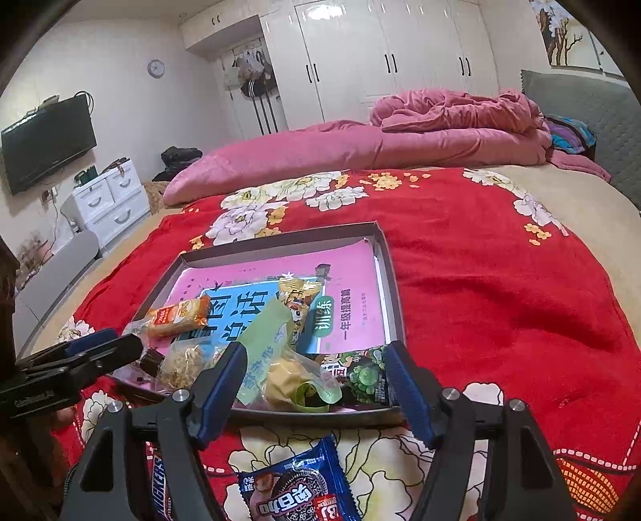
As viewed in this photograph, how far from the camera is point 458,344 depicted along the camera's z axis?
17.4cm

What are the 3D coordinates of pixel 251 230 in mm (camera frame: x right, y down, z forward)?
(-117, -88, 415)

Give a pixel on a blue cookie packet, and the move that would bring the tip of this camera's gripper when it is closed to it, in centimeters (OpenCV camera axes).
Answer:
(301, 485), offset (-1.1, 8.1, -2.5)

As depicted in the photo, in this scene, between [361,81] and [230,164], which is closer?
[230,164]

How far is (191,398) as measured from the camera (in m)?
0.07

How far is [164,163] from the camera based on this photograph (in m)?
1.85

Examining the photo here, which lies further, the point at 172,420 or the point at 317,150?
the point at 317,150

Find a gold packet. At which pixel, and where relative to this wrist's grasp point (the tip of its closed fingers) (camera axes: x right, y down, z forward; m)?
(299, 297), offset (-0.018, -0.022, 0.085)

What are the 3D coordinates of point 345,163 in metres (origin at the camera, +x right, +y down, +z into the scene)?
(0.071, -0.306, 0.588)

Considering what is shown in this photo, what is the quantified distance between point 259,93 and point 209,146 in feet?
3.33

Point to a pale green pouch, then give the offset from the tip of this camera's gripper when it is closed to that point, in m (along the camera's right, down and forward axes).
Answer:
(269, 341), offset (-0.038, 0.009, 0.050)

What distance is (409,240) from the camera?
285 mm

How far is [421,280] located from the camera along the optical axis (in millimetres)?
230

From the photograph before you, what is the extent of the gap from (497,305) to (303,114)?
2.71 m

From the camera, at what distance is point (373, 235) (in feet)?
0.98

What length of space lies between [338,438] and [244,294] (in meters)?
0.20

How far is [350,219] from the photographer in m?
0.35

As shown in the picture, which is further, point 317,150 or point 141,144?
point 141,144

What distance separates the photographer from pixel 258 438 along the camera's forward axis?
0.501 feet

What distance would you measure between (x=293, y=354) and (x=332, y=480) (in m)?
0.09
